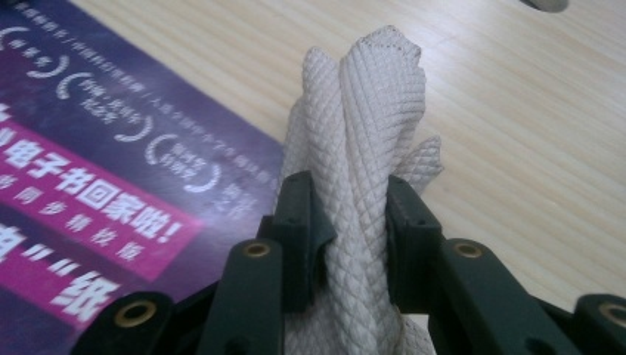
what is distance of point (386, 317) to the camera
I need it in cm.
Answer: around 7.3 cm
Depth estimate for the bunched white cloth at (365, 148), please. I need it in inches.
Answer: around 3.4 in
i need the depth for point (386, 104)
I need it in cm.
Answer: around 9.4 cm
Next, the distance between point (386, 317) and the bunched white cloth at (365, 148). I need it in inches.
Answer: around 1.7 in
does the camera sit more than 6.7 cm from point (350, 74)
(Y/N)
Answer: Y
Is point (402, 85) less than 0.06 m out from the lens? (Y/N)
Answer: N
